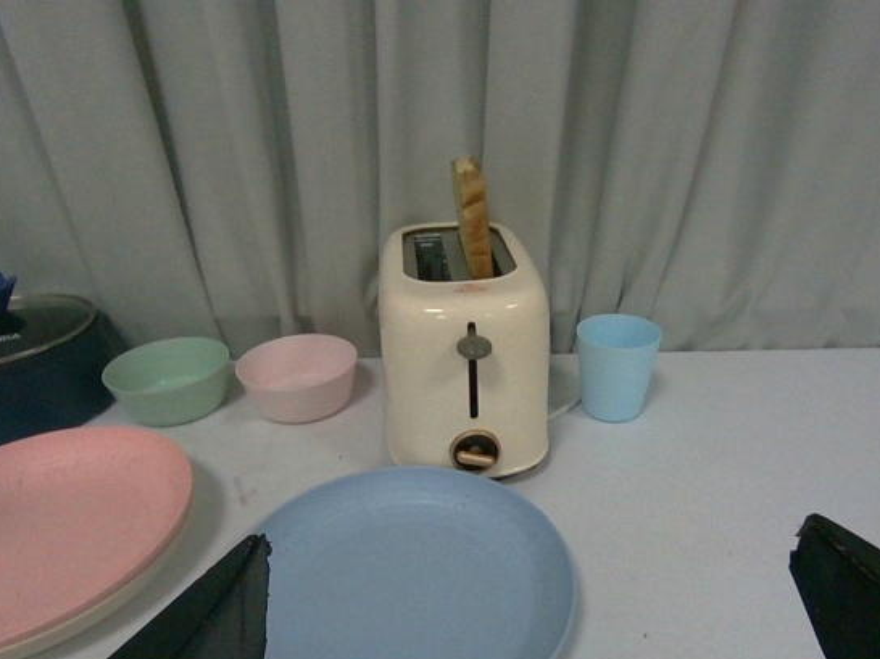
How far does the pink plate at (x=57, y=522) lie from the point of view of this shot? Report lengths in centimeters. 49.4 centimeters or so.
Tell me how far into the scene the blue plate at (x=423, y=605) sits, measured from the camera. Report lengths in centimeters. It's about 41.4 centimeters away.
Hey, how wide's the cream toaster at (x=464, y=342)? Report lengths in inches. Just about 5.0 inches.
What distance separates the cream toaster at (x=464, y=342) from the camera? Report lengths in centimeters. I'd say 44.4 centimeters.
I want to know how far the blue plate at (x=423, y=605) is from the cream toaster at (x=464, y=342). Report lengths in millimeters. About 177 millimeters, straight-line.
